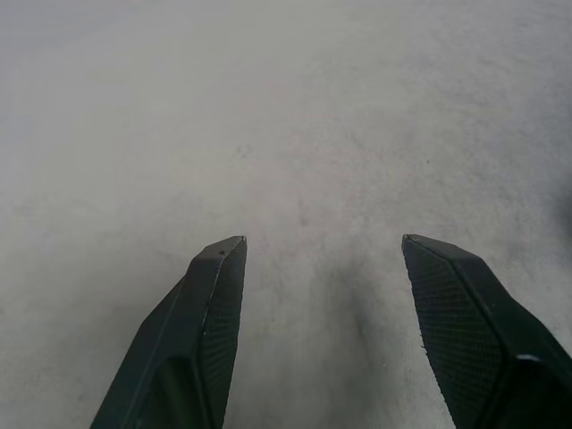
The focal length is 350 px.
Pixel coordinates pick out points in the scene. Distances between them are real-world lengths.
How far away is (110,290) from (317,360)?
7.3 cm

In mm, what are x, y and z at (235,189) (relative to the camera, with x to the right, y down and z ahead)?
(-21, -11, 146)

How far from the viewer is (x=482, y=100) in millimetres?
177

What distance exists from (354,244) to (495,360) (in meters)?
0.07

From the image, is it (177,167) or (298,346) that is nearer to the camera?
(298,346)

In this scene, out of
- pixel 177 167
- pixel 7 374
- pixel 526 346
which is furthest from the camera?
pixel 177 167

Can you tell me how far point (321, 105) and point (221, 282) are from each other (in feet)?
0.41

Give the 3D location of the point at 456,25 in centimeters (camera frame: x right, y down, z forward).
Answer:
(10.7, -12.0, 21.8)

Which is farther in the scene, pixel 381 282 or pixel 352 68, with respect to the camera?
pixel 352 68

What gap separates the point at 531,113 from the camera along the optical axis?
17.1 centimetres

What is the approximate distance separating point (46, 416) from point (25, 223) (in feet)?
0.24

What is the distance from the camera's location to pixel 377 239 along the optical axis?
13.2 centimetres

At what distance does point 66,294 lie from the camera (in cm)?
11.8

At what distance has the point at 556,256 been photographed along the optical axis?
0.13 metres

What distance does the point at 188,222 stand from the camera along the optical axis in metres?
0.14

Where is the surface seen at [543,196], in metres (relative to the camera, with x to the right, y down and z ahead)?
(0.105, -0.008, 0.142)

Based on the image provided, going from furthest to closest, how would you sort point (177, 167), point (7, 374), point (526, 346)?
point (177, 167) > point (7, 374) > point (526, 346)

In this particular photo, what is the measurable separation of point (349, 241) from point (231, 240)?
4.7cm

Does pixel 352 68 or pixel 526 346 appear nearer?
pixel 526 346

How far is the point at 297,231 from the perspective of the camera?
0.13 meters

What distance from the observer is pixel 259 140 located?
161 millimetres

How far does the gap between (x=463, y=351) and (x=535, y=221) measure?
0.09 m

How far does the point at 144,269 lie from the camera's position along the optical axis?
0.12 metres
